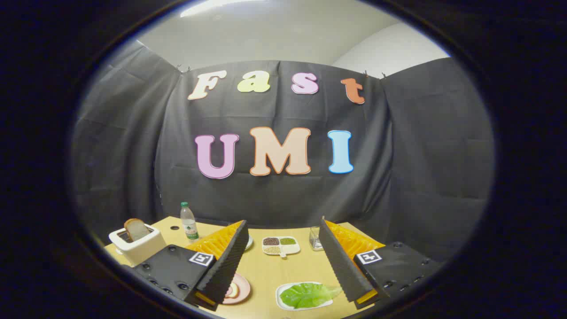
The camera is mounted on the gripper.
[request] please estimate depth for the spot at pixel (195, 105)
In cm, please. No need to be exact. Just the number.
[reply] 81
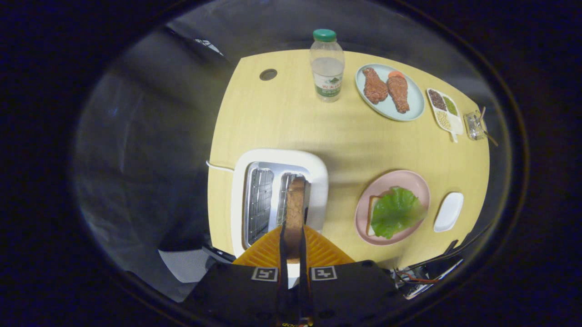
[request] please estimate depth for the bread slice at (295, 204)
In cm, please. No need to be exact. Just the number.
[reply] 13
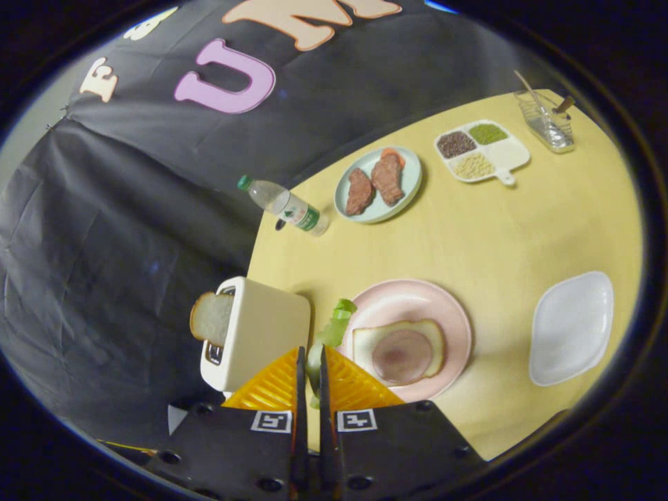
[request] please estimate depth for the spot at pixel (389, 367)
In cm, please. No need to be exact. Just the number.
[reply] 25
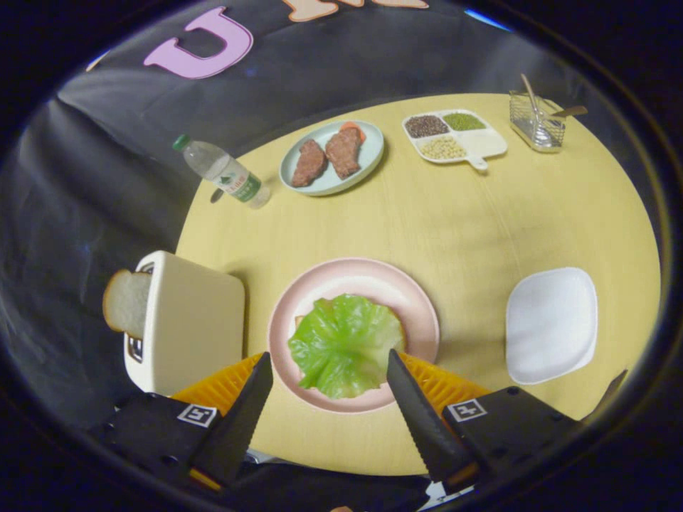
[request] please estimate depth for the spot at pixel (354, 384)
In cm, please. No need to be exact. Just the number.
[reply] 22
